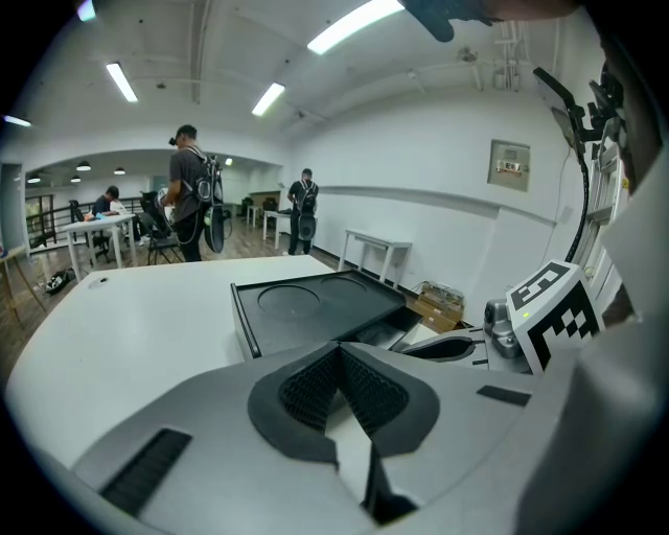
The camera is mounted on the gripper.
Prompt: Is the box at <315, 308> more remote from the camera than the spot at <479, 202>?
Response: No.

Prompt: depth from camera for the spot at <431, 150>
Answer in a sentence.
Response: It's roughly 162 centimetres from the lens.

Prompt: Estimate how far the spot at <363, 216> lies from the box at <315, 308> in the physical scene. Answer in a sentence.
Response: I'd say 262 centimetres.

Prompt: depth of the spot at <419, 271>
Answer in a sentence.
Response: It's about 205 centimetres away.

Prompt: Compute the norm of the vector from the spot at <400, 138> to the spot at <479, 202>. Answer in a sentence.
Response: It's about 142 centimetres.

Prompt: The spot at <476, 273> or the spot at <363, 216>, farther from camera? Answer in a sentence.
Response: The spot at <363, 216> is the farther one.

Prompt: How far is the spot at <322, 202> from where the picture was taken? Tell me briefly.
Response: Maybe 331 centimetres.

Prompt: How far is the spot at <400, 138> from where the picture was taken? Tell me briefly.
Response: Approximately 186 centimetres.

